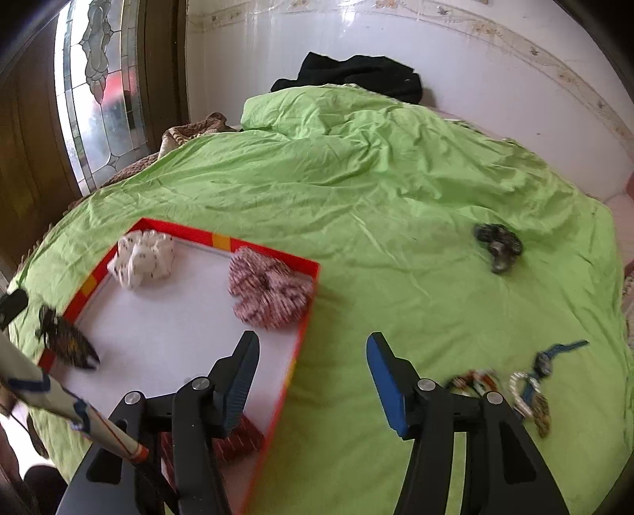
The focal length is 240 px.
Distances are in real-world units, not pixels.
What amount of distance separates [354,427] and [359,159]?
1.464 ft

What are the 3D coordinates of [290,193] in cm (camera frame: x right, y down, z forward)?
(-3.8, -13.6, 39.6)

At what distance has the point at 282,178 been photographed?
421 mm

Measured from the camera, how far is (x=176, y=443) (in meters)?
0.05

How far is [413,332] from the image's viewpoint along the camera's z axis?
245 mm

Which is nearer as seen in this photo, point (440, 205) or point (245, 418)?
point (245, 418)

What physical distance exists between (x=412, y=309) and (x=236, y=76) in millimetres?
1053

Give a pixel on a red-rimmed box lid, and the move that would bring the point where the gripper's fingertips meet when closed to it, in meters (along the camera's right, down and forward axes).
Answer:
(186,230), offset (-0.161, -0.091, 0.148)

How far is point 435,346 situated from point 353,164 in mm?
362

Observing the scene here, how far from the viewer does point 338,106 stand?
45.4cm

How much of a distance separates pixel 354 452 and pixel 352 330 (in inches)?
4.81

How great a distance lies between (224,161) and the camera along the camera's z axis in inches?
16.61

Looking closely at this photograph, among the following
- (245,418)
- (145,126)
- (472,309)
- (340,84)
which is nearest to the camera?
(245,418)

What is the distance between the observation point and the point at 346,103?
450 millimetres

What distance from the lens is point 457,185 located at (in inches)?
15.15

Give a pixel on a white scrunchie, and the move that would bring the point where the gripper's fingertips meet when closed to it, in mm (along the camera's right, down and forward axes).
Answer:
[142,259], offset (-185, -52, 88)

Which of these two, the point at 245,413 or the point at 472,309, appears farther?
the point at 472,309

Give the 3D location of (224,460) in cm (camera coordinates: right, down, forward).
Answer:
(-6.0, 12.5, 12.0)

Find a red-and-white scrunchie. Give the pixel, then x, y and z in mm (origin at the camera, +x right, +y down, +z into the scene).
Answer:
(269, 291), at (-41, 17, 227)

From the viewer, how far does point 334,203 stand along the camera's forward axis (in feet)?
1.30

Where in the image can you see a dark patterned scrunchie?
(69,347)

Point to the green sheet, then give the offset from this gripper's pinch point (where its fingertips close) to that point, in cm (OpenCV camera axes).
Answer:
[377, 179], offset (12.7, -22.5, 31.9)
